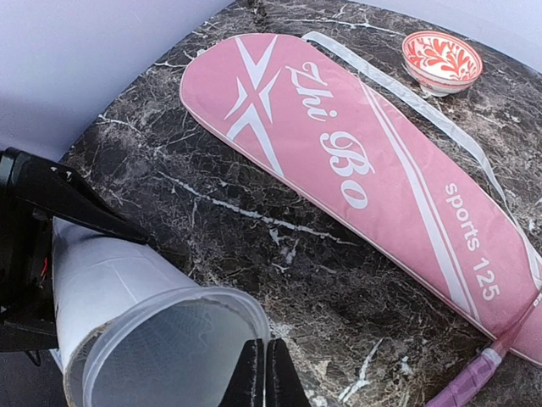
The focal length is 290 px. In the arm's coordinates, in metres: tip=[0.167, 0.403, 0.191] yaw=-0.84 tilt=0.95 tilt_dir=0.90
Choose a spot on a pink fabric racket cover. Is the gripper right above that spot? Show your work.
Pink fabric racket cover: pixel (266, 92)
Spot straight below the gripper: (308, 346)
Error right in the picture ≈ -0.037 m
Error up in the picture ≈ 0.334 m
Picture right, in the arm's axes = (cos(yaw), sin(yaw)) = (cos(-0.84), sin(-0.84)) = (0.667, -0.745)
Picture up, in the arm's axes = (-sin(yaw), cos(yaw)) = (0.745, 0.667)
Move = error right × picture right + error up × picture up = -0.037 × (0.667, -0.745) + 0.334 × (0.745, 0.667) = (0.224, 0.250) m
New position = tip + move = (0.167, 0.403) + (0.224, 0.250) = (0.391, 0.653) m
Distance to move = √(0.224² + 0.250²) = 0.336 m
Lined up (within 0.02 m)? 0.336 ≥ 0.02, so no
